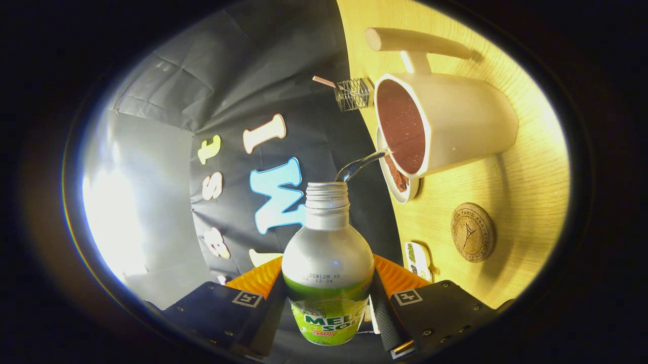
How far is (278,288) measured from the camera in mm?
88

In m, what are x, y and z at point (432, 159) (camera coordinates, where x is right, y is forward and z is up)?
(0.049, 0.067, 0.016)

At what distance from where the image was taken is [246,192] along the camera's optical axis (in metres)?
0.75

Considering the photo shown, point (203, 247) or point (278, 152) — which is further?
point (203, 247)

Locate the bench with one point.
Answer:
(527, 182)

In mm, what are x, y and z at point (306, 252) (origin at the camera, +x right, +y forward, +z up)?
(-13, 89, -42)

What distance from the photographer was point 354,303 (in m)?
0.09

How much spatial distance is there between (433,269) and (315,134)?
0.69 meters

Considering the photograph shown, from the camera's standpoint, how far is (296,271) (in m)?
0.09

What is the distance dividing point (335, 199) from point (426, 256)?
0.29 metres

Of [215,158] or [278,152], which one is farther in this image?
[215,158]

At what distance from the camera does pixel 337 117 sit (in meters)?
0.68

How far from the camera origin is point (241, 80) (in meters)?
0.66

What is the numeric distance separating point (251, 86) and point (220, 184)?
2.264ft

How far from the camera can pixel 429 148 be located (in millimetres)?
64

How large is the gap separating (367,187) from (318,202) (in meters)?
0.54

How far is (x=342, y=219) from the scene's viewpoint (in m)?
0.10

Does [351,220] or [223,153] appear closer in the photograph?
[351,220]
